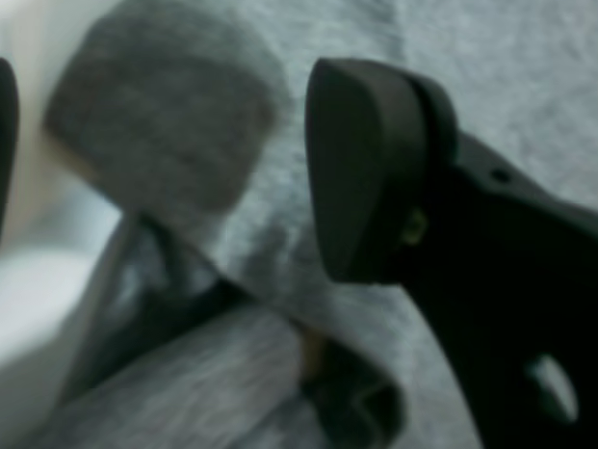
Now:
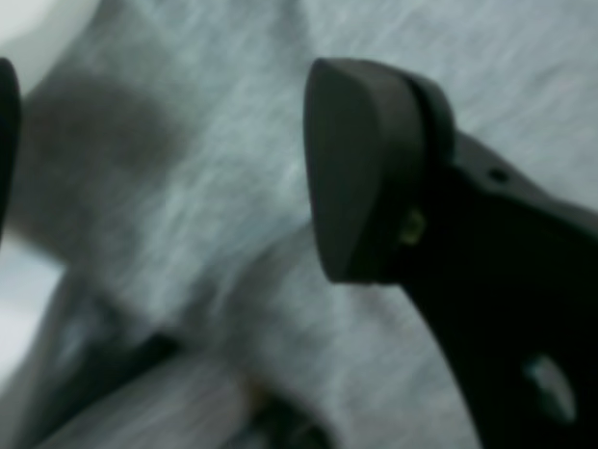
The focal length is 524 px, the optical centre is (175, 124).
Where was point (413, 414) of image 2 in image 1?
hidden
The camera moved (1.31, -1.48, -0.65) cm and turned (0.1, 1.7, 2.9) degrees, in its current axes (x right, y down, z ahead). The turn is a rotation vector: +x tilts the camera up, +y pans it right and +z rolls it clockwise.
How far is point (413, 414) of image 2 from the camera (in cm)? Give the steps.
Match in image 1: hidden, so can't triangulate
Estimated depth ~ 16.4 cm
